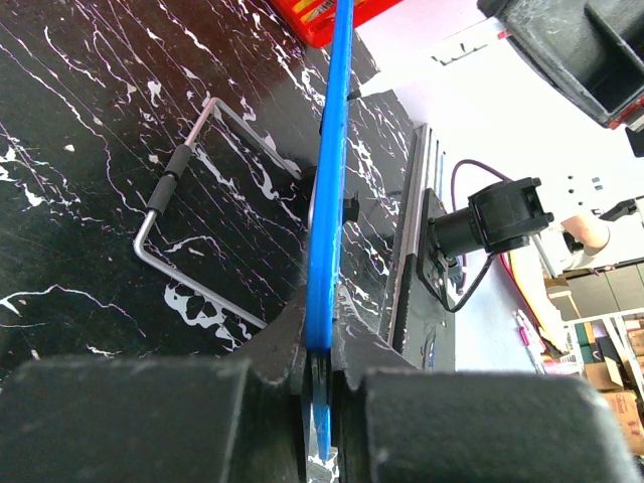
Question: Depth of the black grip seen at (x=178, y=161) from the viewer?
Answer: The black grip seen at (x=178, y=161) sits 10.2 inches from the camera.

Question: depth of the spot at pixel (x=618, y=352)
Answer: Relative to the camera, the spot at pixel (x=618, y=352) sits at a depth of 121.3 inches.

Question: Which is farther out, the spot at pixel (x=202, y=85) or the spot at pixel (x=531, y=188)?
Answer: Comparing the spot at pixel (x=202, y=85) with the spot at pixel (x=531, y=188), the object at greater depth is the spot at pixel (x=531, y=188).

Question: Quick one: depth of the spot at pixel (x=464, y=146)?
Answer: The scene depth at the spot at pixel (x=464, y=146) is 32.1 inches.

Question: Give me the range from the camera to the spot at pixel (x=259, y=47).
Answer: The spot at pixel (x=259, y=47) has a depth from the camera of 15.2 inches.

